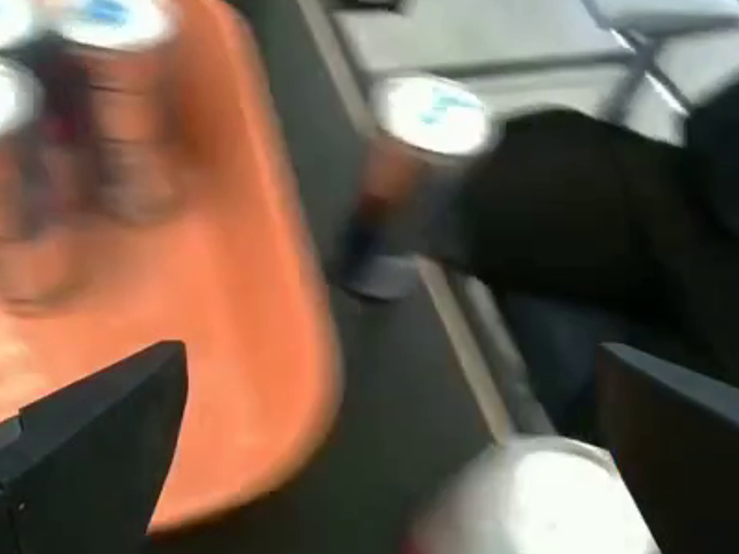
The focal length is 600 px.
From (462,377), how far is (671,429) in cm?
27.3

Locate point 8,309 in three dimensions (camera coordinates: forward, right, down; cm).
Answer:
(31.3, -19.7, 1.8)

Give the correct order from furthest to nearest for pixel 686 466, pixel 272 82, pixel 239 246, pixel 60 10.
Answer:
pixel 272 82 > pixel 239 246 > pixel 60 10 > pixel 686 466

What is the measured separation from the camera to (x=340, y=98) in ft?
1.542

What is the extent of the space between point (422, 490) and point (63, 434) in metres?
0.273

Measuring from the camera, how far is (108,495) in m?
0.076

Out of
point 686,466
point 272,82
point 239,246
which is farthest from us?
point 272,82

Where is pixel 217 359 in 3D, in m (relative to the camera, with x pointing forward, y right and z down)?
(0.325, -0.084, 0.045)

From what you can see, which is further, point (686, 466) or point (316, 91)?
point (316, 91)

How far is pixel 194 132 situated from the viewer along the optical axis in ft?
1.170

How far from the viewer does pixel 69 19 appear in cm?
26.0

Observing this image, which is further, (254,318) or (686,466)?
(254,318)

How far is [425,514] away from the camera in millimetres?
297

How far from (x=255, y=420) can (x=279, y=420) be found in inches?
0.68

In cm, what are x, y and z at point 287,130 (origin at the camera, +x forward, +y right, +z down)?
(43.9, -6.1, -10.9)

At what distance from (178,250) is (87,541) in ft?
0.993

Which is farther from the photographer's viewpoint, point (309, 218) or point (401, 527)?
point (309, 218)

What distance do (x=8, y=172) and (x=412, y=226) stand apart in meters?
0.190

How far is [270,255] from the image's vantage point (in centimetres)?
30.6

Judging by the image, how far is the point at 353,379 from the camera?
34.2cm

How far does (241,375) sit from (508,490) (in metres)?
0.158

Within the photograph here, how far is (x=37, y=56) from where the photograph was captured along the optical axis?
25.3 centimetres

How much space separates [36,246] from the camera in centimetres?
28.3
